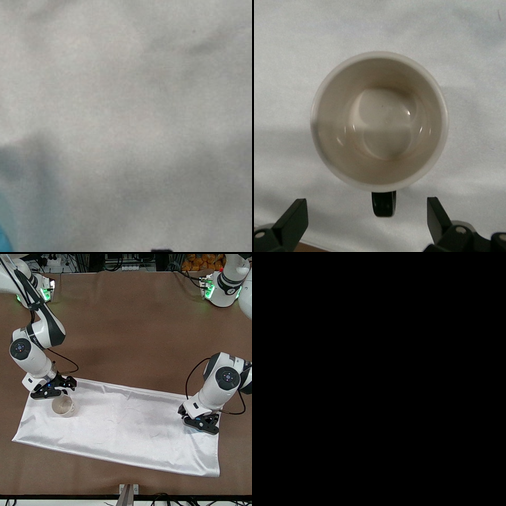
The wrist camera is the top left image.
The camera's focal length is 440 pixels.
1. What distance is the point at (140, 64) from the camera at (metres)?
Around 0.244 metres
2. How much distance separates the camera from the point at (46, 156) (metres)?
Around 0.236 metres
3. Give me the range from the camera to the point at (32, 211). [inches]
Around 9.2 inches
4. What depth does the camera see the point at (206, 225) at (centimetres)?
Around 24.7 centimetres
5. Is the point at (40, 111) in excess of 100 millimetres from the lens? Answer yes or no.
Yes
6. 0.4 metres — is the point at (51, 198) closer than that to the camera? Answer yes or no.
Yes
